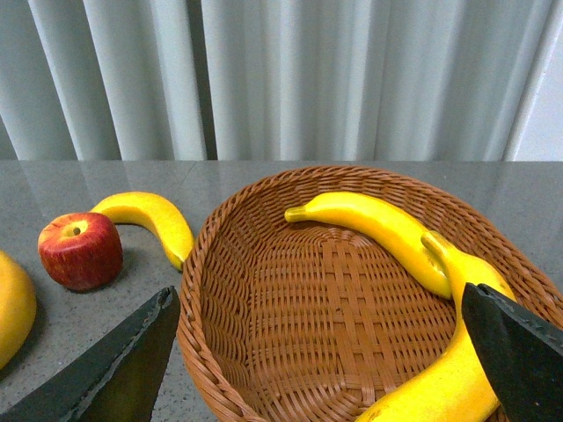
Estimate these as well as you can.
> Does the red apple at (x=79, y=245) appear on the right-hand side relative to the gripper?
No
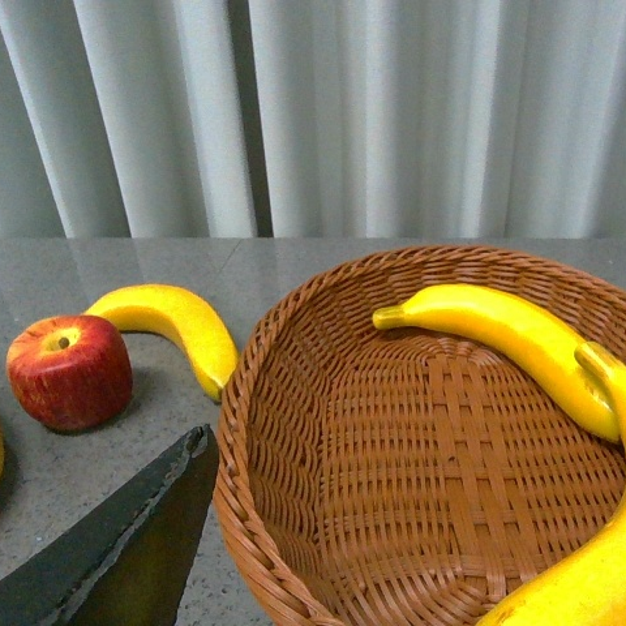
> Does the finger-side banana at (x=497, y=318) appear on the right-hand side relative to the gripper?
Yes
